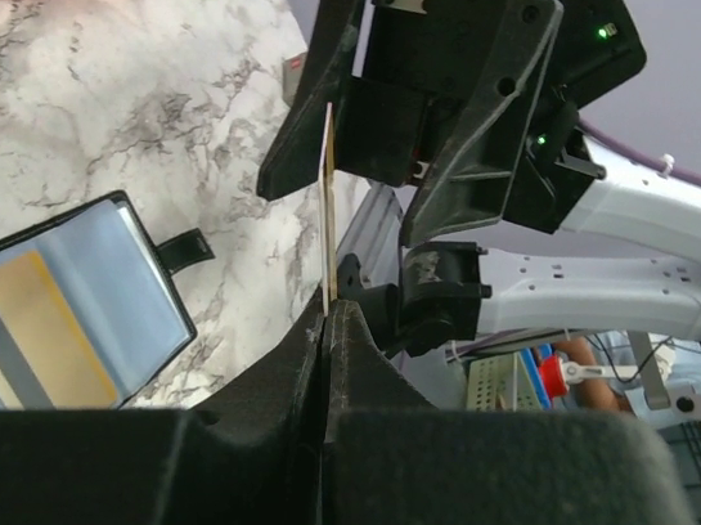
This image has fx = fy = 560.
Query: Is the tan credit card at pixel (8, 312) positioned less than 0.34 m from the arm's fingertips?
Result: Yes
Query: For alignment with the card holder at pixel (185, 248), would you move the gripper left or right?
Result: Easy: left.
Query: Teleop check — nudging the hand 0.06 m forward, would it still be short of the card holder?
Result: Yes
